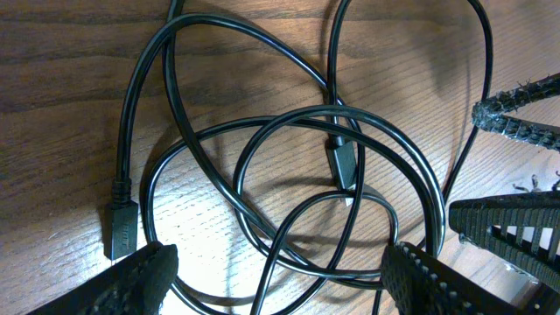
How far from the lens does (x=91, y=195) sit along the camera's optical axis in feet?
0.357

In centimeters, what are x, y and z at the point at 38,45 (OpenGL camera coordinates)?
(-8.2, 3.8, -9.4)

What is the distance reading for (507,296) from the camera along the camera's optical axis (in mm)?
352

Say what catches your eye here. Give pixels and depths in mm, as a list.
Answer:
- flat plug [121, 229]: 109 mm

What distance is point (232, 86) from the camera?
0.131 metres

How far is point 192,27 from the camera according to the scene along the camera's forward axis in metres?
0.118

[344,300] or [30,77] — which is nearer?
[30,77]

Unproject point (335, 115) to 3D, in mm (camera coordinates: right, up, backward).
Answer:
(25, 20, -133)

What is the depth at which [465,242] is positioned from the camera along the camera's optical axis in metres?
0.272

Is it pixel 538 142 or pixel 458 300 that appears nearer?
pixel 458 300

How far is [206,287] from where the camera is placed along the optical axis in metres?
0.139

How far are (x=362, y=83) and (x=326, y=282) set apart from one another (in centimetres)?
12.7

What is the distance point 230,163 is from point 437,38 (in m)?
0.176

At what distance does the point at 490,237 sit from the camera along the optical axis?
4.66 inches

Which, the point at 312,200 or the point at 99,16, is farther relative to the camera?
the point at 312,200

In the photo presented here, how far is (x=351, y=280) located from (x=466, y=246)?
168 mm

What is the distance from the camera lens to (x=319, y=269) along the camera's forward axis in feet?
0.517

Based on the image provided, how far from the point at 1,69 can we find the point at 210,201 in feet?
0.283
